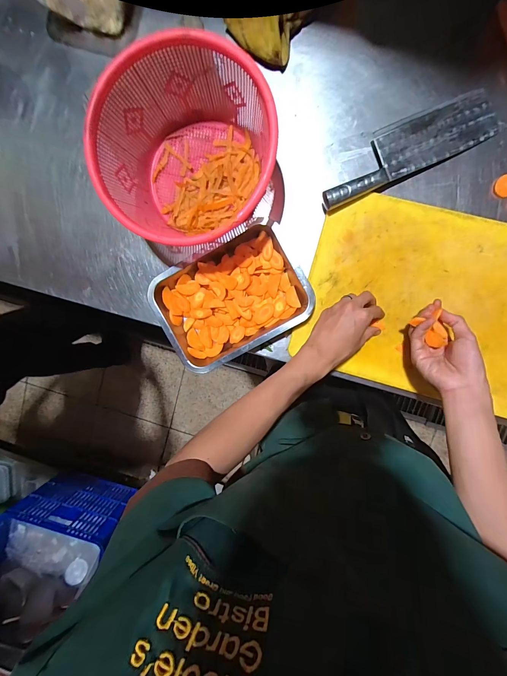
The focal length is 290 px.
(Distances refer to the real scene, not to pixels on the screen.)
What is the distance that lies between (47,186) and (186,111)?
0.997 feet

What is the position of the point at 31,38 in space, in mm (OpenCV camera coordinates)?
(-392, -529, 511)

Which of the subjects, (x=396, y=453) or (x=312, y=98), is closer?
(x=396, y=453)

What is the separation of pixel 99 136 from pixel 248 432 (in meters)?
0.450

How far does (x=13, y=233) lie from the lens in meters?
0.562

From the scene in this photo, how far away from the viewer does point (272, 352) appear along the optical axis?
531 mm

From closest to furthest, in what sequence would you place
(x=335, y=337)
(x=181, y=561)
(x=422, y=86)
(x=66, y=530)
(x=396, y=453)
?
(x=181, y=561) < (x=396, y=453) < (x=335, y=337) < (x=422, y=86) < (x=66, y=530)

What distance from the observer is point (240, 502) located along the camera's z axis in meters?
0.245

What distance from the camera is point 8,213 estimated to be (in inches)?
22.01

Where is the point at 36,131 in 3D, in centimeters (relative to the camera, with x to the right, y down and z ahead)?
(-40.0, -38.1, 53.4)

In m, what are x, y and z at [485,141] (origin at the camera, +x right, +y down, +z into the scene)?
(0.364, -0.308, 0.455)

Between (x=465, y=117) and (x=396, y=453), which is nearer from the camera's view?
(x=396, y=453)

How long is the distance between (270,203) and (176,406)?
122.0 centimetres

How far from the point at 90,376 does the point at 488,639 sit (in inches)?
62.24

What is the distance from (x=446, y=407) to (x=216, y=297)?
0.383 metres

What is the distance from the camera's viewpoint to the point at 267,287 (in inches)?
19.73

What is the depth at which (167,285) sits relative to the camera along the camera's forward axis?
0.521 metres

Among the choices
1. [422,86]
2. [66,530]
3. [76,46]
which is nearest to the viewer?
[422,86]

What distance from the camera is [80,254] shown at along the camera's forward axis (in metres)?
0.551

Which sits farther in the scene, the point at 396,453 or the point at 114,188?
the point at 114,188

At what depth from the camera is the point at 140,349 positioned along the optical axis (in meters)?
1.506

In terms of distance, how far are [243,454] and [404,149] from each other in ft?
1.699

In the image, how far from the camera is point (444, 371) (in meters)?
0.396
